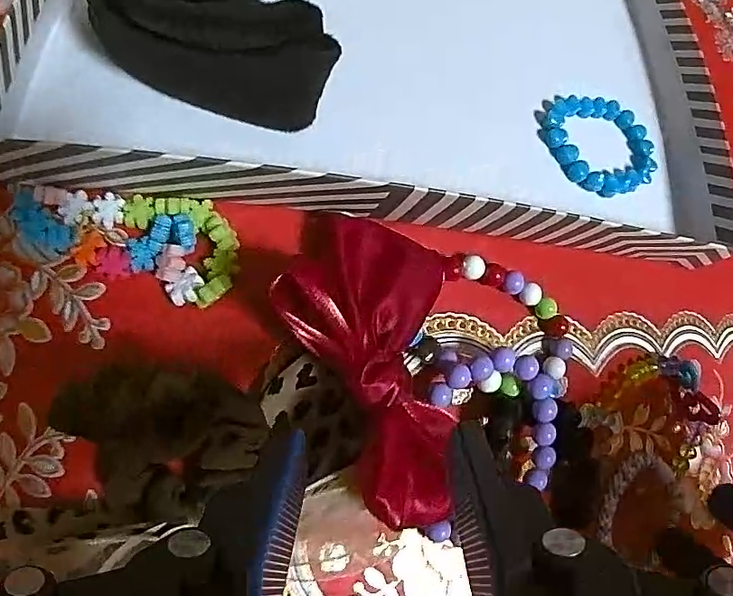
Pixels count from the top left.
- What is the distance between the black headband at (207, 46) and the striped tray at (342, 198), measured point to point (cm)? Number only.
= 7.0
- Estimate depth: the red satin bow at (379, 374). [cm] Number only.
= 17.1
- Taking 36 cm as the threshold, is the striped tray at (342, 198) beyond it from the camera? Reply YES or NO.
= NO
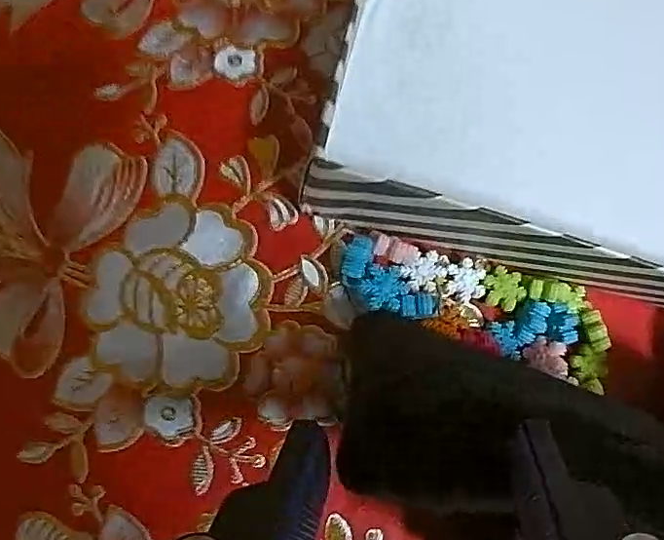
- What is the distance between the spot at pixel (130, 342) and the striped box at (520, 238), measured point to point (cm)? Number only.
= 10.5
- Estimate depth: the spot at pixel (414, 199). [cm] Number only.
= 13.7
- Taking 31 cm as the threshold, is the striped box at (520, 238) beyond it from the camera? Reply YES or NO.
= NO
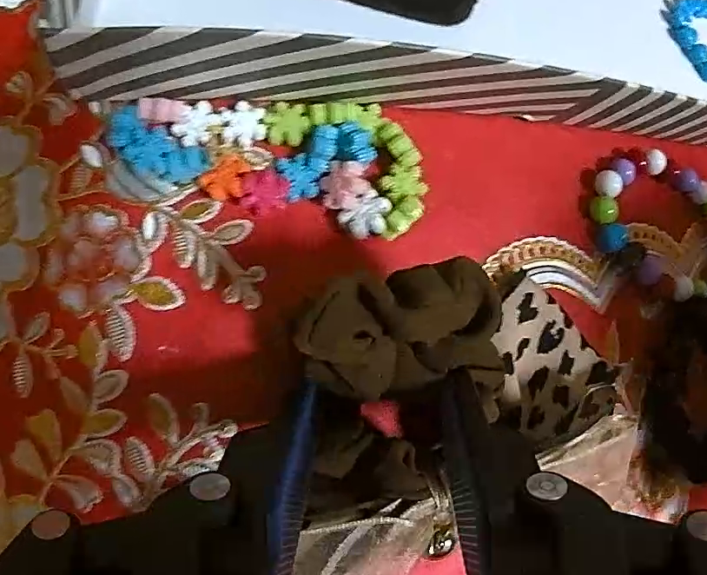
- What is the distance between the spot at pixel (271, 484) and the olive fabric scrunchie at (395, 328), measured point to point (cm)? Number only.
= 4.8
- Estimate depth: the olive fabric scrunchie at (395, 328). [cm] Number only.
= 12.0
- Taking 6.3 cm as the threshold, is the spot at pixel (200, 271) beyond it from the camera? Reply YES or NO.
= YES
